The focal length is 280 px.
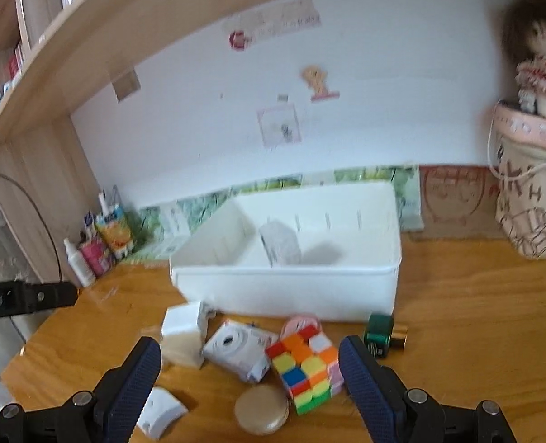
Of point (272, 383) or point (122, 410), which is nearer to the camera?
point (122, 410)

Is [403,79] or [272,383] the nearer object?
[272,383]

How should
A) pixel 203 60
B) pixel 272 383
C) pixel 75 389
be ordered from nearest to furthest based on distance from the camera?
pixel 272 383, pixel 75 389, pixel 203 60

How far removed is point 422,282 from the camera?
1.068 ft

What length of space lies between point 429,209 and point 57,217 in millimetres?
828

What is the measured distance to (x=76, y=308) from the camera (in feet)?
1.621

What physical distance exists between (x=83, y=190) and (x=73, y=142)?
145 millimetres

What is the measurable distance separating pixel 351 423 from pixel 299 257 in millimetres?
219

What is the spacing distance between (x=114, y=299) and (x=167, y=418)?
1.141 ft

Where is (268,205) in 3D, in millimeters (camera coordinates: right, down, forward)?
(-8, -31, 530)

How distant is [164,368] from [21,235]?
0.500m

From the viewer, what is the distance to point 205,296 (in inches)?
14.17

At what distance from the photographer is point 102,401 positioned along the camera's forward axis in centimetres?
5.7

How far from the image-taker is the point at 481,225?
15.39 inches

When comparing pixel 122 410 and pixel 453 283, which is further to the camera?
pixel 453 283

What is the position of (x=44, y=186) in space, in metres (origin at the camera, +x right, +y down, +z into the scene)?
(-0.557, -0.113, 0.519)

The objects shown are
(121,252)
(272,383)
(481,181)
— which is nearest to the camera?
(272,383)

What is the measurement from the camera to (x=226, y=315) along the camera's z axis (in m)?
0.365

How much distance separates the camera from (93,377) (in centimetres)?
29.9

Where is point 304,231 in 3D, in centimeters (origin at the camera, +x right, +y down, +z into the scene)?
(5.9, 1.9, 52.3)

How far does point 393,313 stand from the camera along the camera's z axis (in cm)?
29.4

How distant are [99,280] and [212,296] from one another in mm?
424

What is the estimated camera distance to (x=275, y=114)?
0.473 m
